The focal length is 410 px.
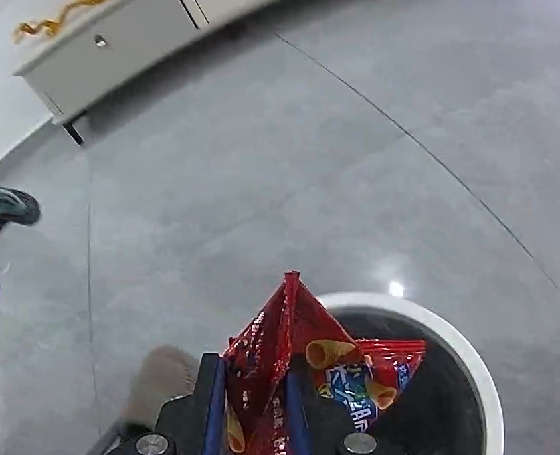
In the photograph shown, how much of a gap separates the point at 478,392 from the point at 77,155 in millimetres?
1504

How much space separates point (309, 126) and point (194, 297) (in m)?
0.49

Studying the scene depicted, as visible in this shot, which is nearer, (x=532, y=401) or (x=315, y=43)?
(x=532, y=401)

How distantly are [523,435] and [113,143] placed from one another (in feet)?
4.56

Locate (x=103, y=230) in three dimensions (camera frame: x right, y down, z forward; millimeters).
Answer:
(-466, 3, 1014)

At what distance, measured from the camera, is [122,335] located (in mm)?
761

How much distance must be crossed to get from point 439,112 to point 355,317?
67.8 centimetres

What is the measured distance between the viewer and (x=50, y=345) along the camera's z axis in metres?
0.82

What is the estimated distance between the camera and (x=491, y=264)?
591 millimetres

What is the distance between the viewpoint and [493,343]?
51.4 cm

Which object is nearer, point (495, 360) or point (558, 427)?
point (558, 427)

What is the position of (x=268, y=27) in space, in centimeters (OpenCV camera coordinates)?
(-3.5, -78.2, 146.2)

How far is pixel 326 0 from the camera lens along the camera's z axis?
1.47 meters

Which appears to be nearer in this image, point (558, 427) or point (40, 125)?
point (558, 427)

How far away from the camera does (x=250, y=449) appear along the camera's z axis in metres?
0.12

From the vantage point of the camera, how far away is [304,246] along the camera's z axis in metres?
0.75

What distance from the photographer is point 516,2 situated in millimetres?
1074
